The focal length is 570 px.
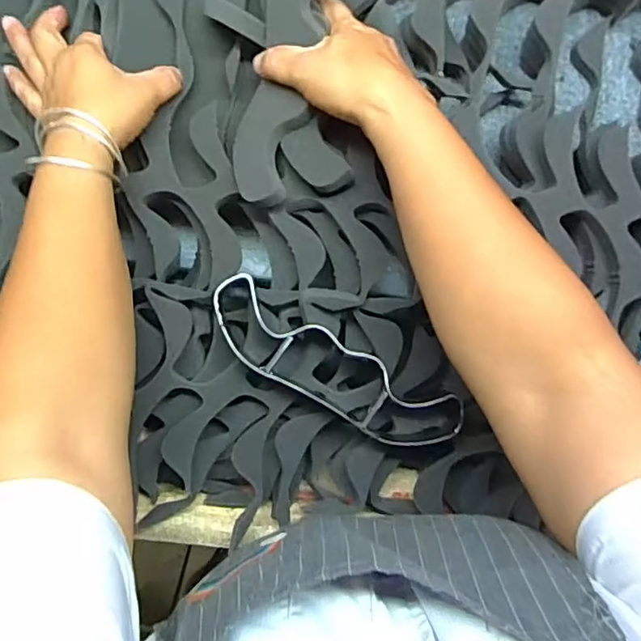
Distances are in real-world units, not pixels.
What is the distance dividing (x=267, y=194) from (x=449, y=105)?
17.7 cm

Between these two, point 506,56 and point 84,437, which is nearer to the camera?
point 84,437

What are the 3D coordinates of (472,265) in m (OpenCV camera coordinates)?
(0.092, -0.033, 0.347)

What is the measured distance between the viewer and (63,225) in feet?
1.210

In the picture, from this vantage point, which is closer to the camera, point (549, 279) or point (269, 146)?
point (549, 279)

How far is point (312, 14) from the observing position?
0.420 m

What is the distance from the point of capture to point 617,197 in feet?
1.451

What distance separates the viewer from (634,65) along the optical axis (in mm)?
506

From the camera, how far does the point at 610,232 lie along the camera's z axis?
1.447 feet

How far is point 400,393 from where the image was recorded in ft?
1.549

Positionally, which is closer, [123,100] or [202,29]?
[123,100]

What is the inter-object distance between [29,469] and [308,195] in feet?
0.875

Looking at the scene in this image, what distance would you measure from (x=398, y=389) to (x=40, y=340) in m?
0.272

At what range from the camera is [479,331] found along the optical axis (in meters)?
0.349

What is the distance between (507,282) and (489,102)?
243 millimetres

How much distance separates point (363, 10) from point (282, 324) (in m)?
0.280

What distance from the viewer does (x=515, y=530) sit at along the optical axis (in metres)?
0.315

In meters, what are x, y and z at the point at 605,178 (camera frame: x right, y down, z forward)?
(0.223, -0.111, 0.447)

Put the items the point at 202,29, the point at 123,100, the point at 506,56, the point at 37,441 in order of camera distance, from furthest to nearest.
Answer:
1. the point at 506,56
2. the point at 202,29
3. the point at 123,100
4. the point at 37,441

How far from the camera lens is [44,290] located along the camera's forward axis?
1.152 feet

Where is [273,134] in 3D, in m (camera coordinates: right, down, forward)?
(-0.035, -0.138, 0.424)

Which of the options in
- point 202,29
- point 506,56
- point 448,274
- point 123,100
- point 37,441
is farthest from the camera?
point 506,56

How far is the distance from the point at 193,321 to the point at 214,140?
0.143 meters
